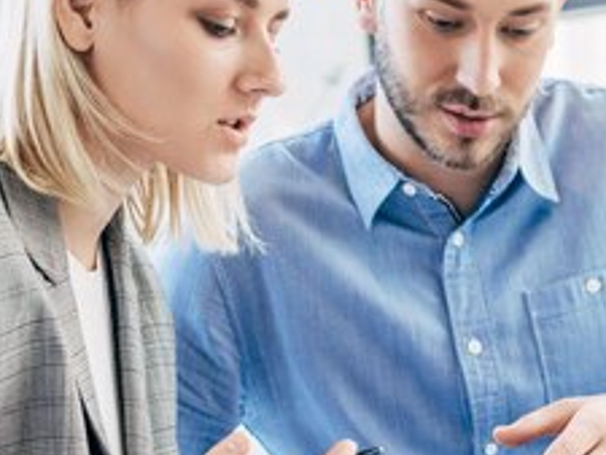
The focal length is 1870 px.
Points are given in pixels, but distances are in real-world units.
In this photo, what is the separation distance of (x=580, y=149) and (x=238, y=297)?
1.08 feet

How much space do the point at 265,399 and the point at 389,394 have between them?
120 millimetres

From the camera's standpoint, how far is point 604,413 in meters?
1.32

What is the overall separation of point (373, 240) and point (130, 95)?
1.24 feet

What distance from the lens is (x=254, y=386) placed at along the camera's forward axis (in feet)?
5.37

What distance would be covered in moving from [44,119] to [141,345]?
184 millimetres

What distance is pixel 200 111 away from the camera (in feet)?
4.34

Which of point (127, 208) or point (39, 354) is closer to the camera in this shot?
point (39, 354)

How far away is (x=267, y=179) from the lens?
1671mm

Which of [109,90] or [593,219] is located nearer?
[109,90]

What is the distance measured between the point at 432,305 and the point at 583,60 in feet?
3.67

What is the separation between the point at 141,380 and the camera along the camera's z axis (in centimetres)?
134

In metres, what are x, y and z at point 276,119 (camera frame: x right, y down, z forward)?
(-0.04, -0.15, 2.68)

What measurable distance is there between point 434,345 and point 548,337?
0.32ft

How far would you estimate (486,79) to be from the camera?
1573 millimetres

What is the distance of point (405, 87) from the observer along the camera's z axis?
163cm

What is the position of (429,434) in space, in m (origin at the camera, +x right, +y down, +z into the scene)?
(0.11, 0.18, 1.58)

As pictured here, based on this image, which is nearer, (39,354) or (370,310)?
(39,354)

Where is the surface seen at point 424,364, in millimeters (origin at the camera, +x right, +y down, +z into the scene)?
(103, 116, 1582)

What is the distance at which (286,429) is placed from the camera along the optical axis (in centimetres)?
164

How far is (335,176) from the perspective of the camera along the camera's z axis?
1668 mm
